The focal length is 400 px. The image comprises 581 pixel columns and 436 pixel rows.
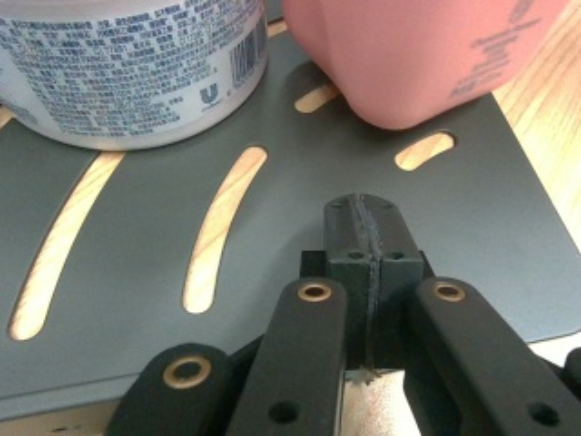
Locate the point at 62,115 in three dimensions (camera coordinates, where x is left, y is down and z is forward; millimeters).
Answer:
(61, -28, 111)

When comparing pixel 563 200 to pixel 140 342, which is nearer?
pixel 140 342

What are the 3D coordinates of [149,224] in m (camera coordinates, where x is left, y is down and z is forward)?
(0.039, 0.002, 0.115)

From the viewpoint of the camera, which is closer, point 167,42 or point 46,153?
point 167,42

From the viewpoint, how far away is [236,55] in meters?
0.117

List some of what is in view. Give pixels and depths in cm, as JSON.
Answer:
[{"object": "pink bottle", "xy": [418, 55], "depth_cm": 9.9}, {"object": "white jar", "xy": [120, 62], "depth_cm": 9.8}, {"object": "tray floor", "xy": [120, 273], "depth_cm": 10.8}]

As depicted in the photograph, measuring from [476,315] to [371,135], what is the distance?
3.39 inches

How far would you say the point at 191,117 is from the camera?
12.1cm

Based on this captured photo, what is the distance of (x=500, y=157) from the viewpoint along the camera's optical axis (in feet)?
0.426

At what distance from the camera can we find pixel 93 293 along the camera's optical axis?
0.343 feet

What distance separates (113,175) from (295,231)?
58 mm

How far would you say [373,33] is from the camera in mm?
97

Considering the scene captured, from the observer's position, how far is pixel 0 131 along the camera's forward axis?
130 mm

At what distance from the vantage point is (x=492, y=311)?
0.198ft

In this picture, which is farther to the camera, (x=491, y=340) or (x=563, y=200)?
(x=563, y=200)

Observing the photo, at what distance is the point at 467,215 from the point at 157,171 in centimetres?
9.7

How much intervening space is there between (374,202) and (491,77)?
0.069 metres

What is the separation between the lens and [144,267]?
0.356 feet
